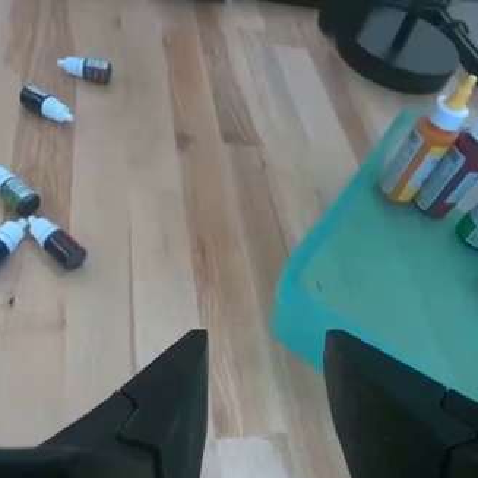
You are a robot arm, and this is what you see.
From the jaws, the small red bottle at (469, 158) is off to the right as seen in the photo.
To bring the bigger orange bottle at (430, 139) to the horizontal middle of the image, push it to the left.
